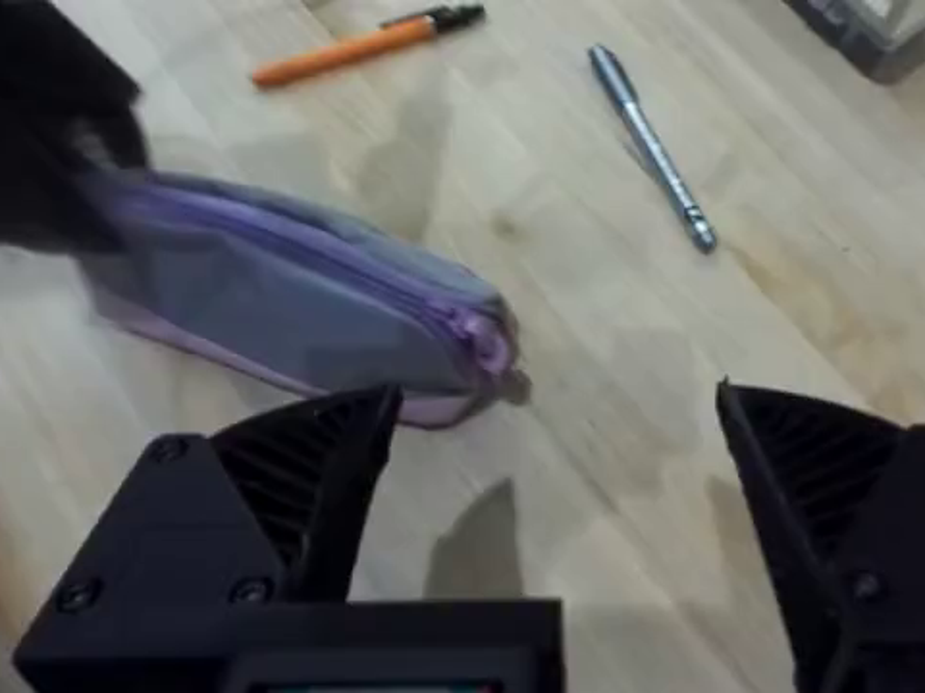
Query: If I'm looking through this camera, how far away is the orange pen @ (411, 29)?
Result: 427 mm.
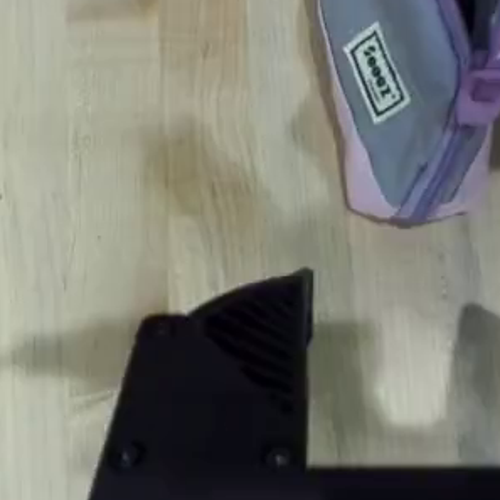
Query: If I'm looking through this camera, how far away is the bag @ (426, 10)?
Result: 246 mm.
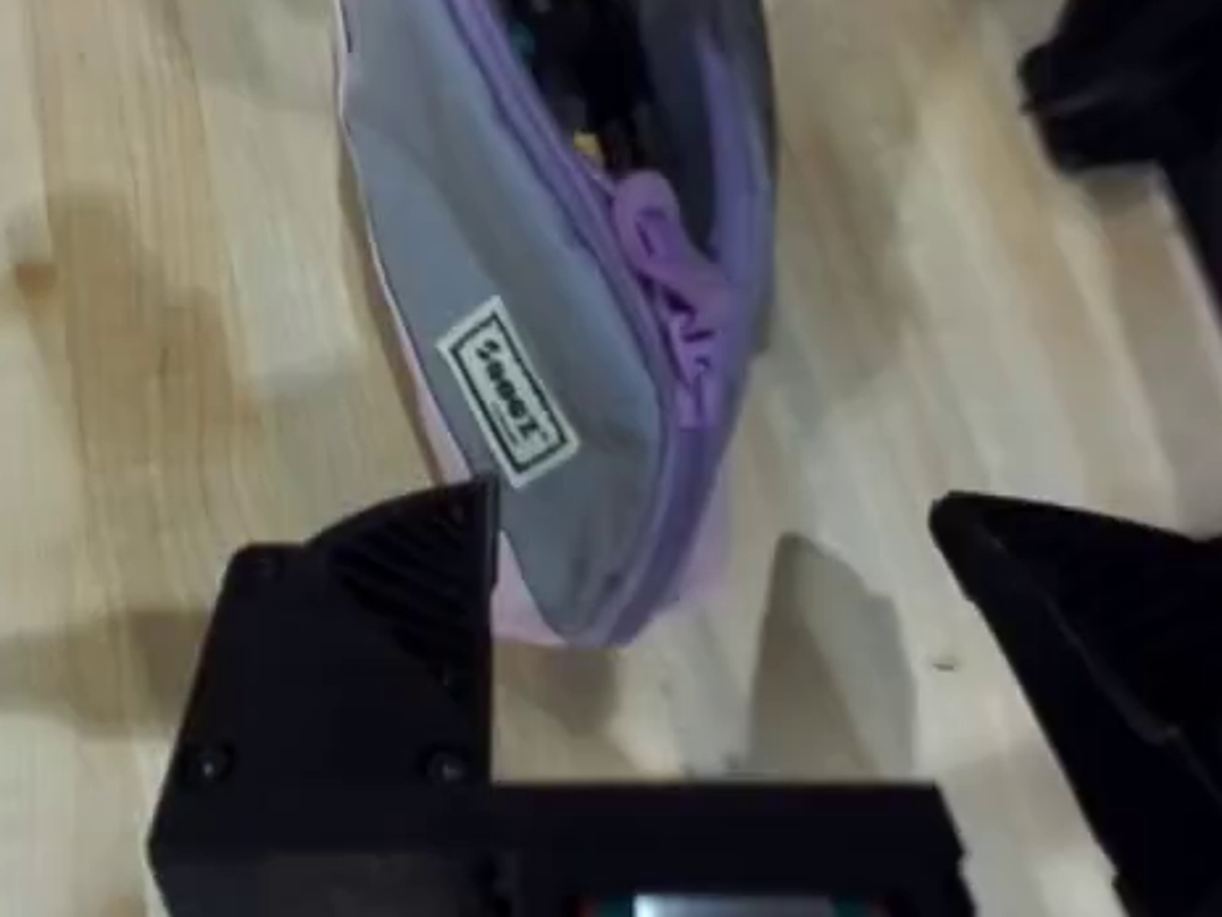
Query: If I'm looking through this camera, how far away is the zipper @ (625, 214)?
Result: 181 mm.
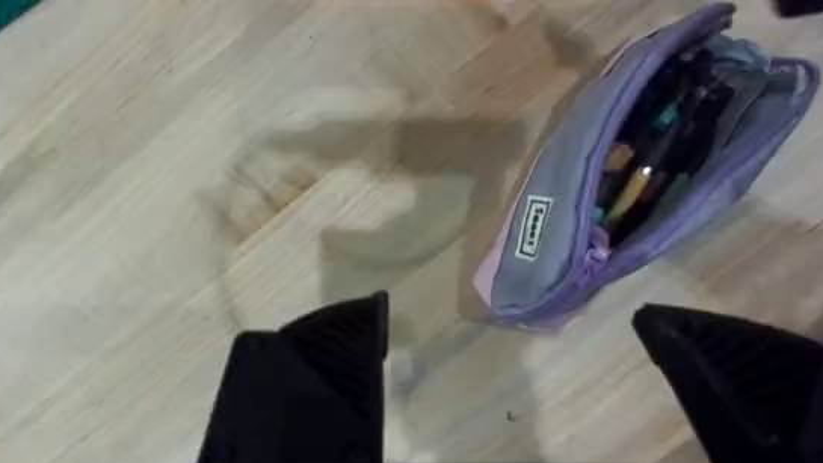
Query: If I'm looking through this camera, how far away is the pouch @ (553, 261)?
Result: 320 mm.
